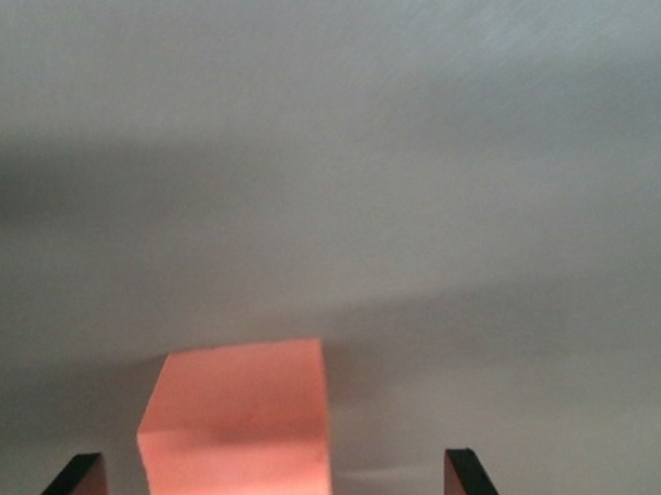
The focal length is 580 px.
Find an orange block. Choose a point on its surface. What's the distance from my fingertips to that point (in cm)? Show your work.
Where the fingertips would meet: pixel (278, 458), depth ≈ 16.4 cm
Orange block: pixel (234, 426), depth ≈ 18.6 cm
Ahead = object depth − fingertip depth = 18.6 − 16.4 = 2.2 cm
Right of the fingertips ≈ -1.6 cm
Down from the fingertips ≈ -0.3 cm
Straight-line distance = √(ahead² + right² + down²) = √(2.2² + (-1.6)² + (-0.3)²) = 2.7 cm
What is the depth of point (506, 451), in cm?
25.9
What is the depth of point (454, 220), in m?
0.225
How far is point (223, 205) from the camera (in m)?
0.219
